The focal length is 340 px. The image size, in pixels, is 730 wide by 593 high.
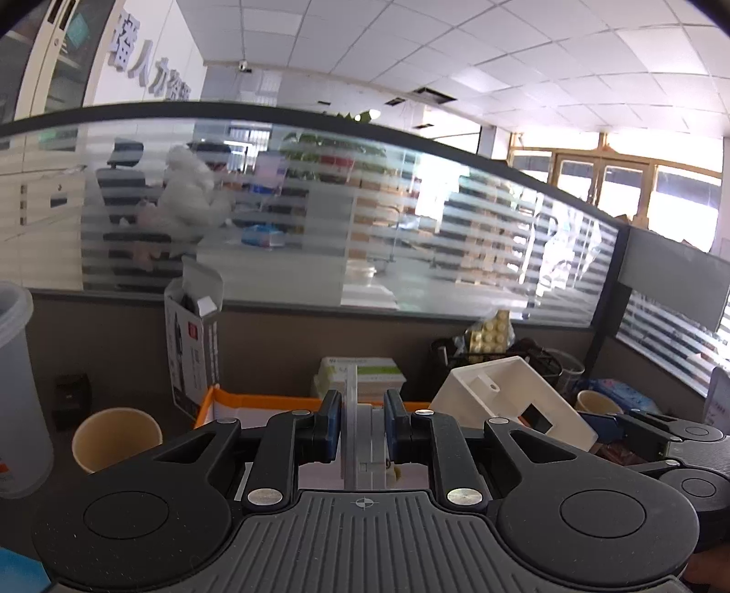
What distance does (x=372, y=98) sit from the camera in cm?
439.0

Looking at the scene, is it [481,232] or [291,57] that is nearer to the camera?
[481,232]

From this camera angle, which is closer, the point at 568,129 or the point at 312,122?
the point at 312,122

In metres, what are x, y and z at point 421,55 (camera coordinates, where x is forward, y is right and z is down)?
(2.813, 0.579, -2.752)

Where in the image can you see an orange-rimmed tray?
(256, 404)

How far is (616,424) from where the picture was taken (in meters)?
0.167

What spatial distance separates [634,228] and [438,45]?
314.3 centimetres

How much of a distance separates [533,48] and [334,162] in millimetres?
3028

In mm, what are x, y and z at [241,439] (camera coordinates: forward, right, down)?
(85, -34, 34)

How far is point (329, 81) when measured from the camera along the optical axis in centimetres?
407.3

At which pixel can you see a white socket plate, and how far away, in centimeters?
(354,424), 11.6 centimeters

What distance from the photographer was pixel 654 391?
1.439 feet

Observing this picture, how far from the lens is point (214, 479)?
0.066 metres

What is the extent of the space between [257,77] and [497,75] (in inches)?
124.46

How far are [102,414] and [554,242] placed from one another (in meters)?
0.598

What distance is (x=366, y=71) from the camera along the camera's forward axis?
3.601 m

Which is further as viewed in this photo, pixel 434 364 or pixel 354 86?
pixel 354 86

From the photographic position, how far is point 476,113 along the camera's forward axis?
4.425 meters

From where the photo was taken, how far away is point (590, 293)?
0.536 m
